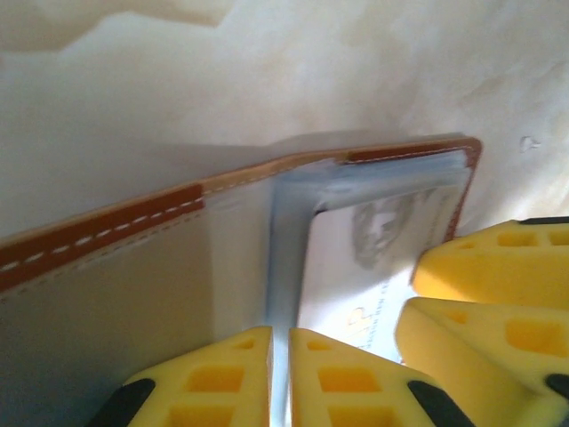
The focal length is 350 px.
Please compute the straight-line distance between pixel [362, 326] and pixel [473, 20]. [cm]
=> 9.4 centimeters
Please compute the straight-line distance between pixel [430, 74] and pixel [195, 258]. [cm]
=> 8.0 centimeters
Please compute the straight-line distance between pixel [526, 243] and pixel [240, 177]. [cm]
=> 9.3 centimeters
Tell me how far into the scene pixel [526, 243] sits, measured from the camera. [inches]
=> 4.2 inches
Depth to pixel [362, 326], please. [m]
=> 0.110 meters
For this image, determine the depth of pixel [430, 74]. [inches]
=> 3.8 inches
